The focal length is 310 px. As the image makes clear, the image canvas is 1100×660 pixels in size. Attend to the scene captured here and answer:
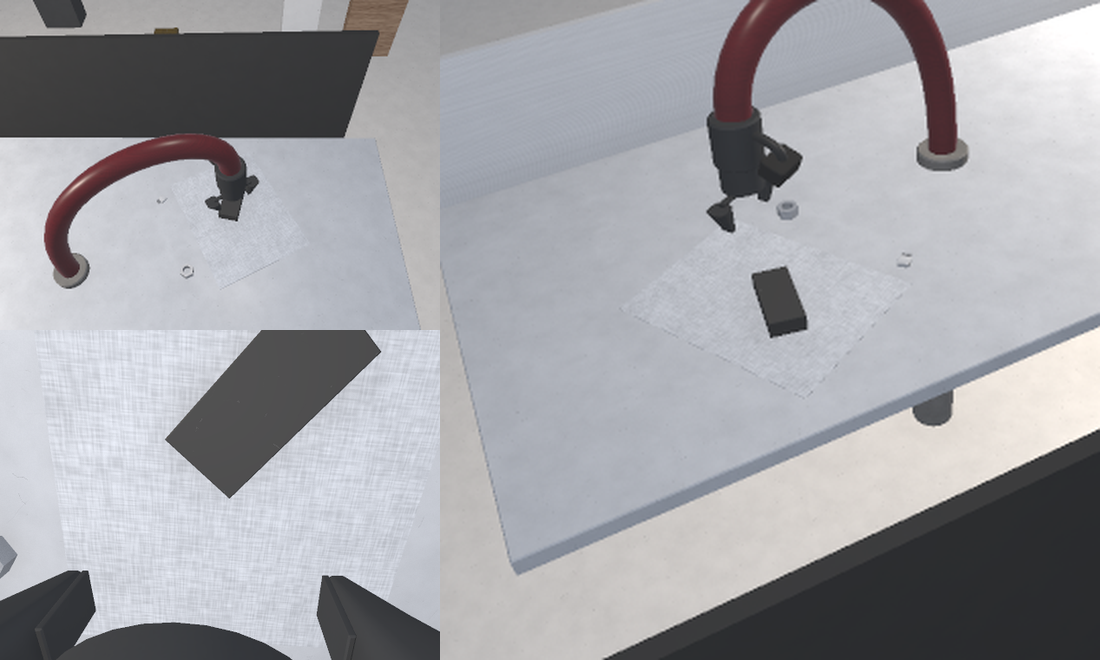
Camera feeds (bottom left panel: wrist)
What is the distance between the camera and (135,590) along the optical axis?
0.857 feet

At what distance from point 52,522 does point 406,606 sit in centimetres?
30.0

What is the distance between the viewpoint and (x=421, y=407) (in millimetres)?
206

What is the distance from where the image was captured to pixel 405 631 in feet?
0.235

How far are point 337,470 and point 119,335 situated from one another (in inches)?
6.58

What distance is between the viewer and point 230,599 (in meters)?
0.262

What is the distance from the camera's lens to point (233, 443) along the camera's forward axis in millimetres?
191

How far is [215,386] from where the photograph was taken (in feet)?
0.593

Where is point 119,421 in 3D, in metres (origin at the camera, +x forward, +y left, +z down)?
(0.216, 0.067, -0.049)

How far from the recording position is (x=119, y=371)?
20.5cm

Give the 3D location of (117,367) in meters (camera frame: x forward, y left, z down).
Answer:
(0.205, 0.064, -0.080)

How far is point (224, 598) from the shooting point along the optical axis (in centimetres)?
26.2

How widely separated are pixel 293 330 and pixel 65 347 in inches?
5.43

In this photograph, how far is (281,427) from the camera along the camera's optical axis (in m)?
0.187

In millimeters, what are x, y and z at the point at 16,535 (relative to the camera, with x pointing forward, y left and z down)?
(248, 158, 32)
